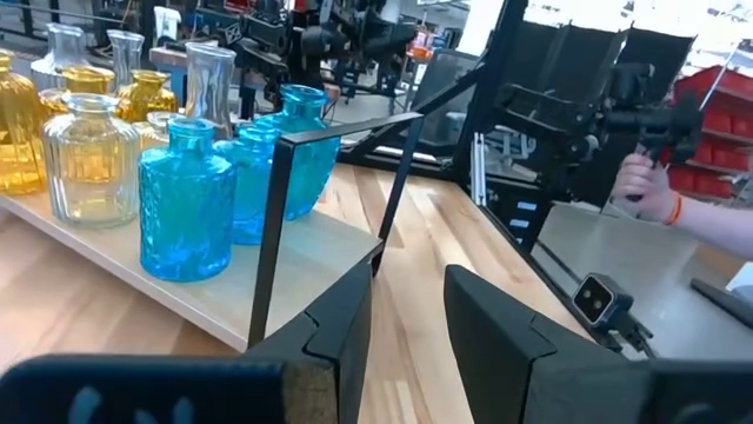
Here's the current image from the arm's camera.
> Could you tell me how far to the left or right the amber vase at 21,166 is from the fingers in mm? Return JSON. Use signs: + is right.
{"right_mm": -311}
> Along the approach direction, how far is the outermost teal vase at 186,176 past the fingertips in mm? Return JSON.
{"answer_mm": 149}
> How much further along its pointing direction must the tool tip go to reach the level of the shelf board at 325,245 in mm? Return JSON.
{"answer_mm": 236}
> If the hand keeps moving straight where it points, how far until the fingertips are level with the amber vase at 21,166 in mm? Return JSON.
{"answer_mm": 214}
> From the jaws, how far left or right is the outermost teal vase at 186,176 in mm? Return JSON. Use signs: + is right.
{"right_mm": -139}
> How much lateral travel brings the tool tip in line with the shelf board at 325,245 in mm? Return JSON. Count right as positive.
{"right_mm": -62}
